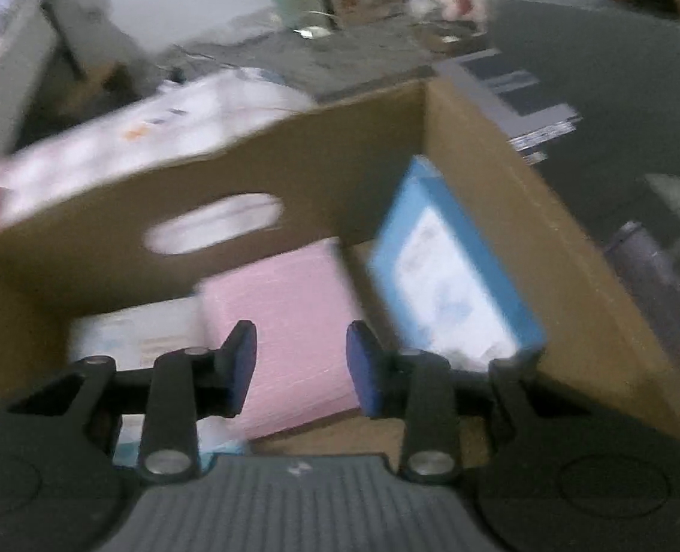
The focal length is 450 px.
The z-distance from the camera to the cardboard box at (x=521, y=197) is 0.169 metres.
In camera coordinates, the spot at (x=128, y=14) has a depth of 1.429 metres.
The offset in depth of the spot at (x=46, y=76) relative to the spot at (x=380, y=403) is 1.119 metres.
The camera's distance to the spot at (x=404, y=50) comes out to 1.288 metres.
Comparing how far the spot at (x=395, y=323) and the spot at (x=109, y=182) are from the camera, the farther is the spot at (x=395, y=323).
The distance from the cardboard box at (x=521, y=197) to the spot at (x=109, y=182) is 0.188 metres.
From the spot at (x=390, y=123) to the spot at (x=380, y=403) it is 0.161 metres.
